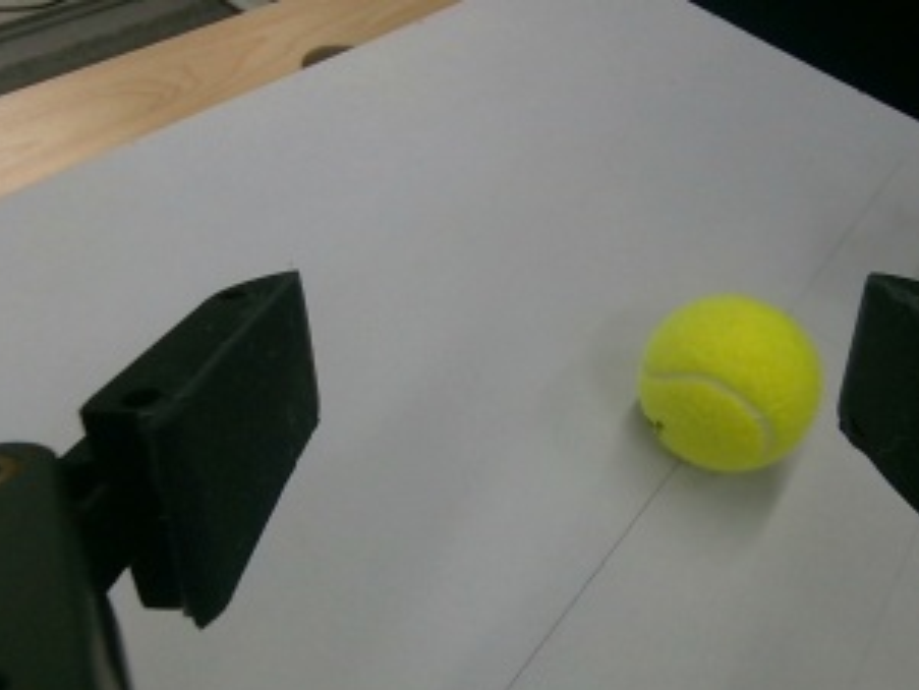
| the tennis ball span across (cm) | 6.2 |
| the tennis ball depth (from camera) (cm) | 22.5 |
